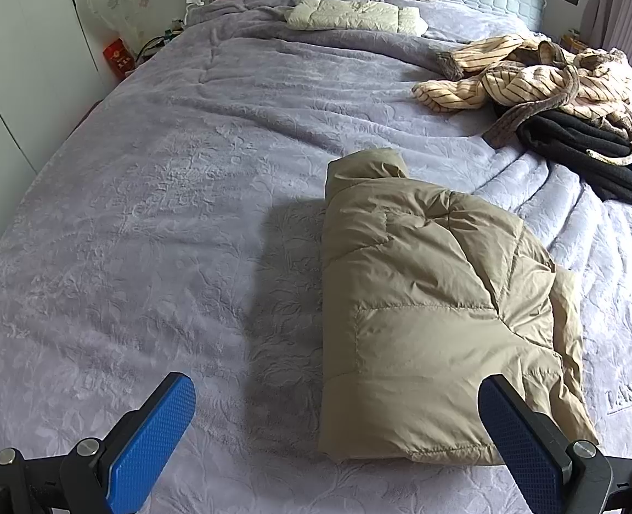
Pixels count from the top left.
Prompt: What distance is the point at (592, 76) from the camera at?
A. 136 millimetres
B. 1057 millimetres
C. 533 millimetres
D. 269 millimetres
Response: C. 533 millimetres

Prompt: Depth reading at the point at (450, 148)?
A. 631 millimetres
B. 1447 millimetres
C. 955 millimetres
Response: A. 631 millimetres

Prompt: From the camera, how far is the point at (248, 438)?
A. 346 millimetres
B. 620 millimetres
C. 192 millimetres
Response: A. 346 millimetres

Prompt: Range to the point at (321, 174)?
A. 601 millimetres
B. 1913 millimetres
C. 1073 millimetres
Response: A. 601 millimetres

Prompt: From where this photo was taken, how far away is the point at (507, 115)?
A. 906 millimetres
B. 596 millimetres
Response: B. 596 millimetres

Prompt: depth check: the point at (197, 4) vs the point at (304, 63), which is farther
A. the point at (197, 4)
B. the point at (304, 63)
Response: A. the point at (197, 4)

